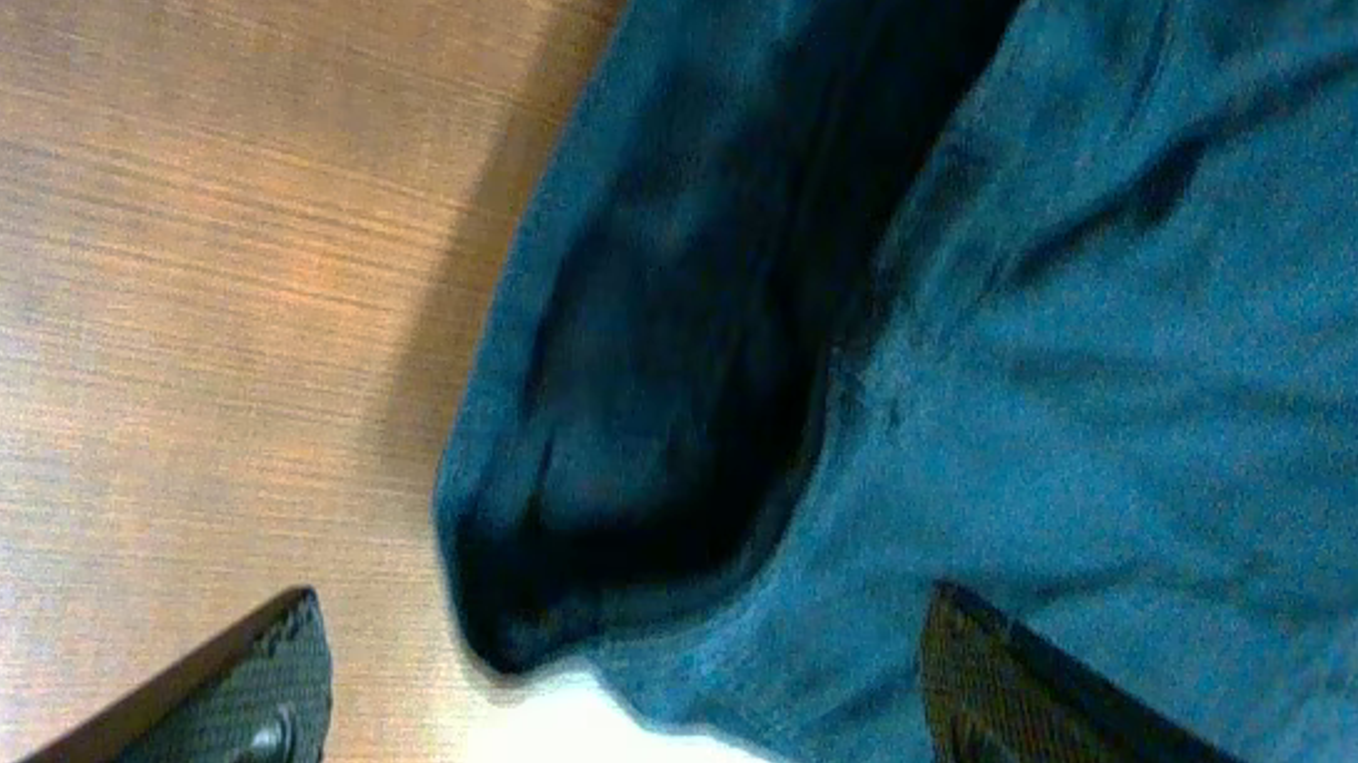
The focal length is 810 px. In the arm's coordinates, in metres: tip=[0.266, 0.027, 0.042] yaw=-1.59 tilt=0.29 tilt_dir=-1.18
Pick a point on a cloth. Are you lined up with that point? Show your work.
Cloth: at (956, 316)
Spot straight below the gripper: (544, 432)
Error right in the picture ≈ 0.080 m
Error up in the picture ≈ 0.018 m
Picture right, in the arm's axes = (cos(yaw), sin(yaw)) = (cos(-1.59), sin(-1.59)) = (-0.019, -1.000)
Picture up, in the arm's axes = (-sin(yaw), cos(yaw)) = (1.000, -0.019)
Move = error right × picture right + error up × picture up = 0.080 × (-0.019, -1.000) + 0.018 × (1.000, -0.019) = (0.016, -0.080) m
Target = tip + move = (0.266, 0.027) + (0.016, -0.080) = (0.282, -0.053) m
Distance to move = √(0.016² + (-0.080)²) = 0.082 m
Lined up (within 0.02 m)? 0.082 ≥ 0.02, so no
